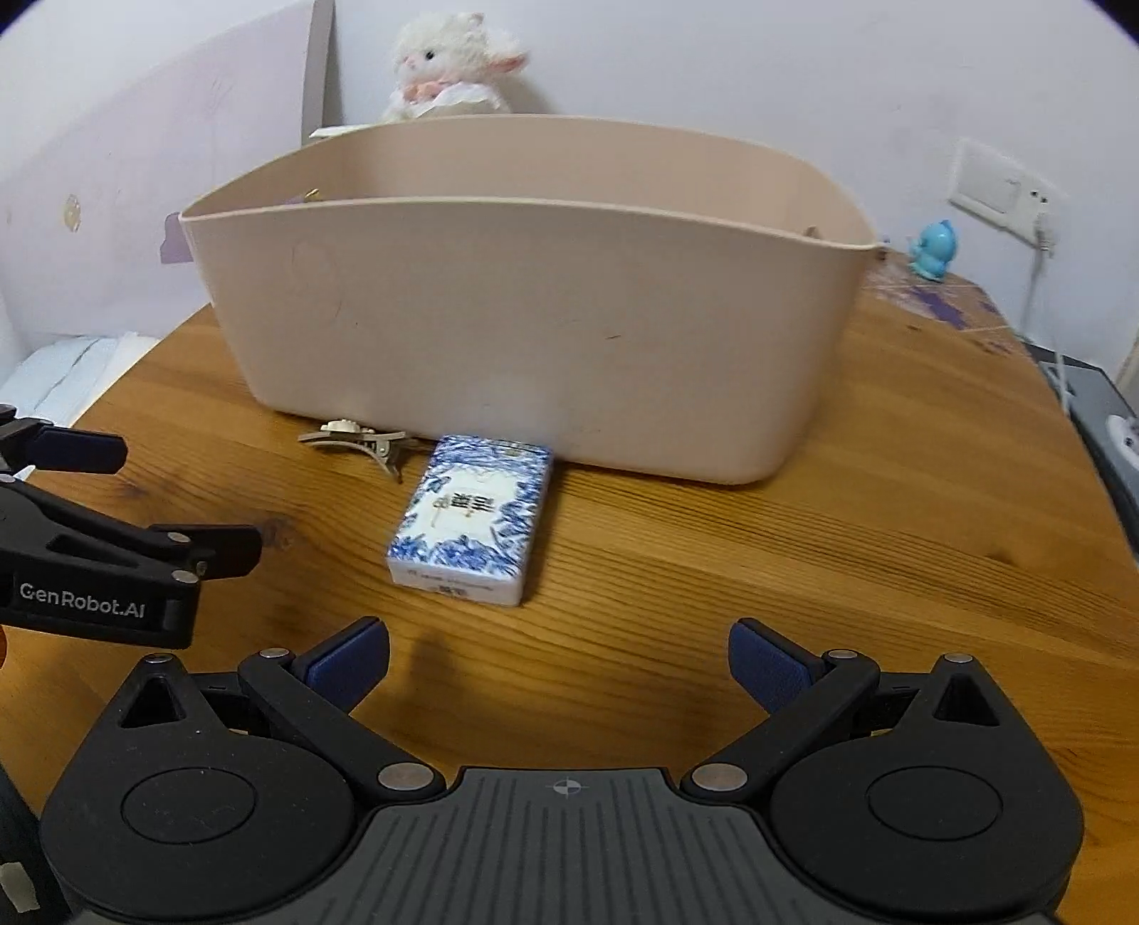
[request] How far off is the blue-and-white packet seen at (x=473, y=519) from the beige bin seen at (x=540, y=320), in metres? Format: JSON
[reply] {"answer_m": 0.070}
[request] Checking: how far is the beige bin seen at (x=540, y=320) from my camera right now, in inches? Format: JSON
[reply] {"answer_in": 6.4}
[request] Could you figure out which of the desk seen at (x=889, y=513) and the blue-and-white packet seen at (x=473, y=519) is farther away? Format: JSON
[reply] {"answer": "desk"}
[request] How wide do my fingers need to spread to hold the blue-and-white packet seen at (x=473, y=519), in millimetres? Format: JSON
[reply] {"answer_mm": 47}
